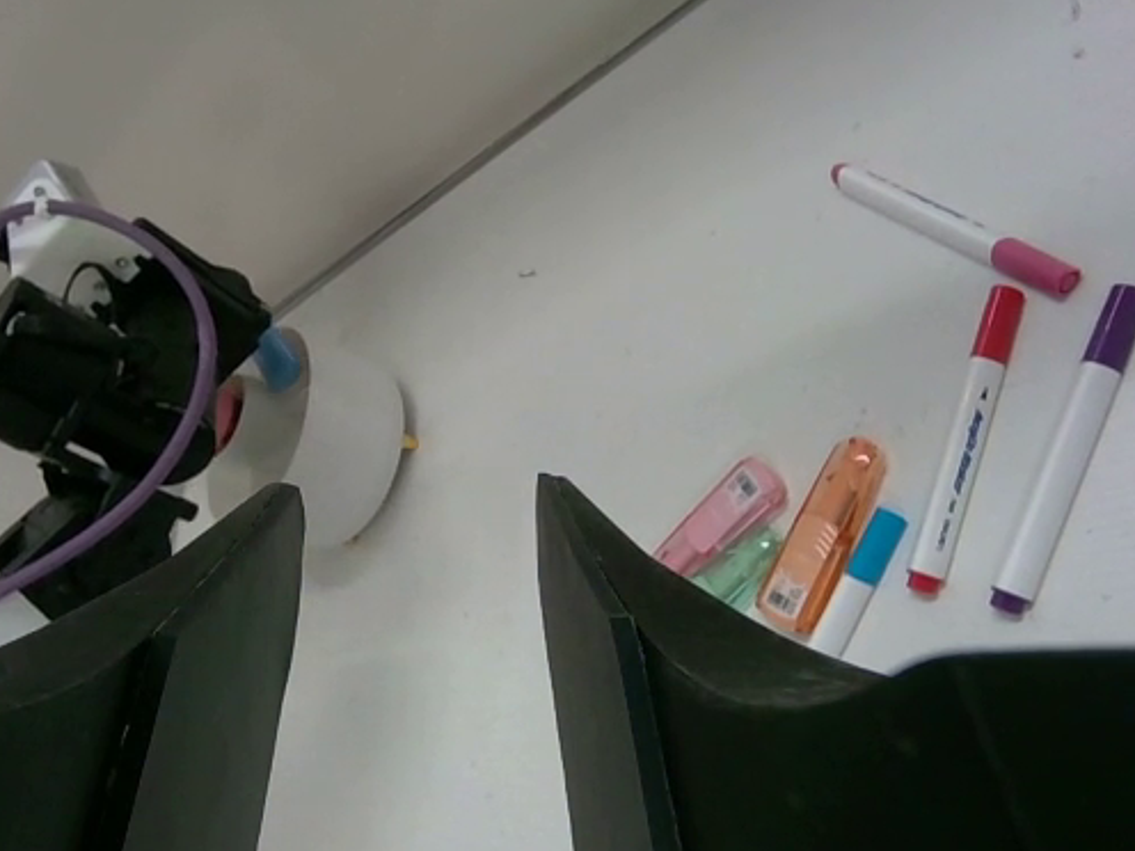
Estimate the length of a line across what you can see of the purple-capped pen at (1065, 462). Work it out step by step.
True size ≈ 12.3 cm
Opposite edges: (1006, 614), (1134, 286)
Apparent size = sqrt((1134 - 1006)^2 + (614 - 286)^2) = 352 px
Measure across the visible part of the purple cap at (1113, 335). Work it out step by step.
True size ≈ 2.9 cm
Opposite edges: (1103, 364), (1132, 287)
Apparent size = sqrt((1132 - 1103)^2 + (364 - 287)^2) = 82 px
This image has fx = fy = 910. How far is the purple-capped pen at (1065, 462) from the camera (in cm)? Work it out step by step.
Depth = focal length * true size / apparent size = 910 * 12.3 / 352 = 31.8 cm
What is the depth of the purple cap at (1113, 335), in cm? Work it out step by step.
Depth = focal length * true size / apparent size = 910 * 2.9 / 82 = 32.2 cm
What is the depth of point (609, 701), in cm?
8.4
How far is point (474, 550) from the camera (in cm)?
55.3
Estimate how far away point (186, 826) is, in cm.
8.5
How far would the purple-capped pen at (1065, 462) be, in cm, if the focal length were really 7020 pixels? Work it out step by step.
Depth = focal length * true size / apparent size = 7020 * 12.3 / 352 = 245.3 cm
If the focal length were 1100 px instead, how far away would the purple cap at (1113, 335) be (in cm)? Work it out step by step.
Depth = focal length * true size / apparent size = 1100 * 2.9 / 82 = 38.9 cm
